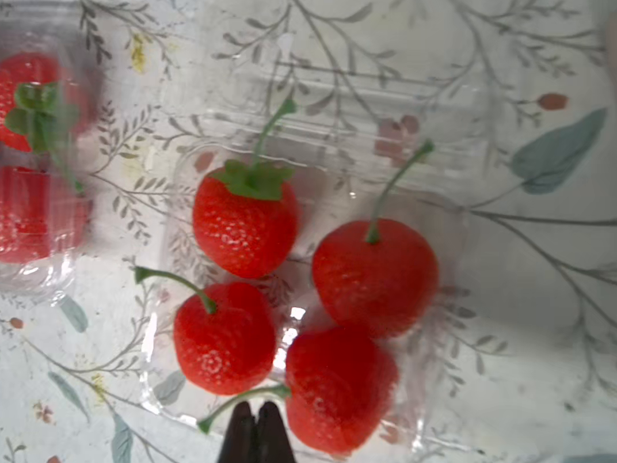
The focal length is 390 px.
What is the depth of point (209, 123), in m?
0.17
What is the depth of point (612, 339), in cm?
13.1
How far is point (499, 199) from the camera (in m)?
0.14
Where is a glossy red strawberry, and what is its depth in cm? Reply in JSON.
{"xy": [30, 216], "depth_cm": 15.0}
